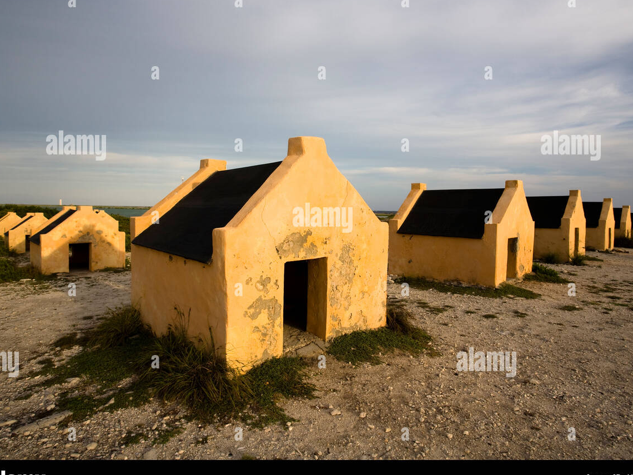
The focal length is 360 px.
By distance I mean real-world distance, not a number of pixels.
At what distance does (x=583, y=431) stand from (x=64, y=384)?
7557mm

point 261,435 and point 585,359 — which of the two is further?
point 585,359

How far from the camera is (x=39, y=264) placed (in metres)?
15.2

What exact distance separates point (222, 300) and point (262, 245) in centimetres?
103

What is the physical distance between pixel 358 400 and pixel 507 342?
4258 mm

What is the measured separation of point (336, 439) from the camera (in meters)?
4.35

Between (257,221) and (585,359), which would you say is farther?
(585,359)

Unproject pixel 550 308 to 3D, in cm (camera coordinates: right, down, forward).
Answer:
(689, 208, 1034)

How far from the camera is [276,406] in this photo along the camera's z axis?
4996 millimetres

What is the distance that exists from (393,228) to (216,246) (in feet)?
37.0

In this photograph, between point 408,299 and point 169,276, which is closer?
point 169,276

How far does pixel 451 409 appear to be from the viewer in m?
5.02

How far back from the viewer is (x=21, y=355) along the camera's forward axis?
6.93 m

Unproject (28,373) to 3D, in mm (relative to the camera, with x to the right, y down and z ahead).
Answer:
(-4924, 2330, 6148)

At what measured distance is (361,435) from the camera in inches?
174

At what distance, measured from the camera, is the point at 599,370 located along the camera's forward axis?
6287 mm

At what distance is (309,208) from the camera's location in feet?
20.8

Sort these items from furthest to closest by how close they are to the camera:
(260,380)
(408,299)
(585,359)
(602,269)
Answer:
1. (602,269)
2. (408,299)
3. (585,359)
4. (260,380)

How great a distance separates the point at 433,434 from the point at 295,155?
485cm

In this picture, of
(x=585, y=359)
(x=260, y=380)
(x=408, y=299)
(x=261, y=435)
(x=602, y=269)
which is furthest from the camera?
(x=602, y=269)

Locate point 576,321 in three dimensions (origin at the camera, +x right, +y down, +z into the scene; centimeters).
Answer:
(672, 217, 907)

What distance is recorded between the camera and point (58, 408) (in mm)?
5034

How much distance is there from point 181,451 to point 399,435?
2.61m
